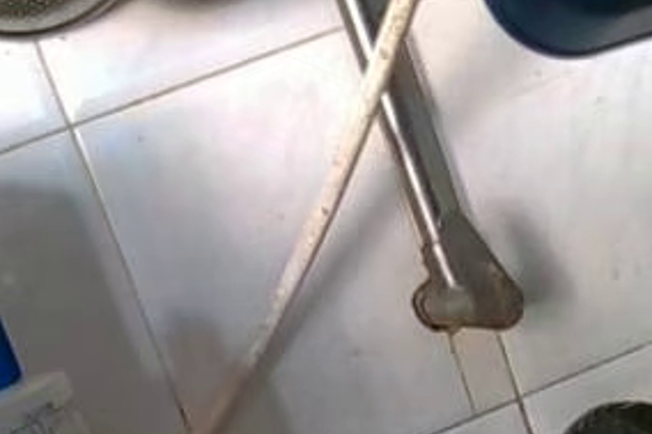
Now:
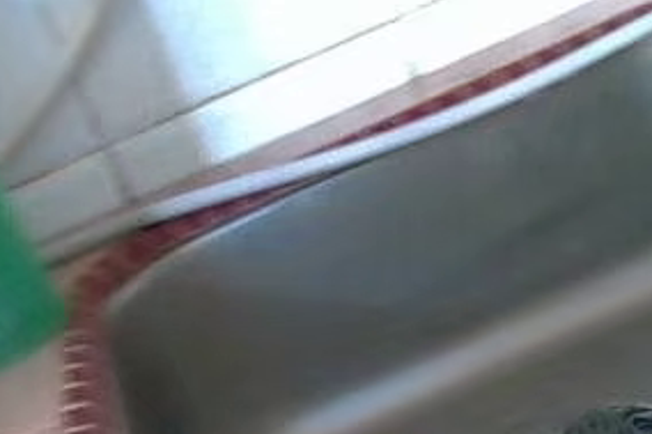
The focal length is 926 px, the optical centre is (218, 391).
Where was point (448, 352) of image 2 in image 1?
out of view
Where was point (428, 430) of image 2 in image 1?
out of view
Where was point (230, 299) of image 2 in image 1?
out of view
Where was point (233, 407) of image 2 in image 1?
out of view
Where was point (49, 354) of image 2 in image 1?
out of view
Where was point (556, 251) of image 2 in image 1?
out of view
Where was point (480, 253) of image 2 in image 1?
out of view
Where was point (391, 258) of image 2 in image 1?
out of view
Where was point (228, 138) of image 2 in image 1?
out of view
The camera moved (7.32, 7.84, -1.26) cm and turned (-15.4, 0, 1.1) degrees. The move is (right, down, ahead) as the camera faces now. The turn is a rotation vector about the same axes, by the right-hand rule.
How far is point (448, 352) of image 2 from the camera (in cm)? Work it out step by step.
In image 1: out of view, so can't triangulate
Estimated depth: about 54.4 cm
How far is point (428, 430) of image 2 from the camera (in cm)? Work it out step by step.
In image 1: out of view, so can't triangulate
Estimated depth: about 52.6 cm
